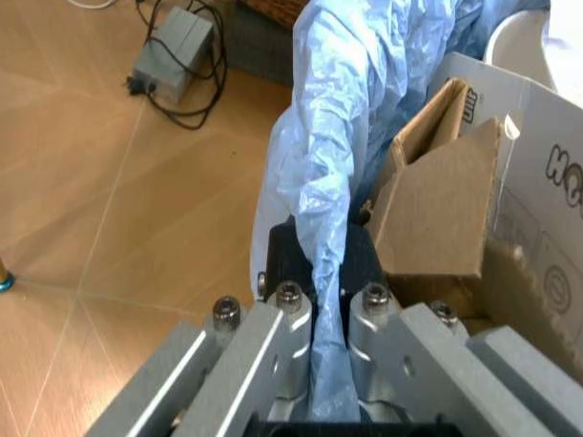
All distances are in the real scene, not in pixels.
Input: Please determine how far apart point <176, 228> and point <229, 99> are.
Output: 34.9 cm
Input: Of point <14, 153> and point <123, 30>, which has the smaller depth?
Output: point <14, 153>
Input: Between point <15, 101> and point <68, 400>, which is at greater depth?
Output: point <15, 101>
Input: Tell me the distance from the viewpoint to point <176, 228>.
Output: 70.7 cm
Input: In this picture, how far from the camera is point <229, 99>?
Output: 90.3 cm
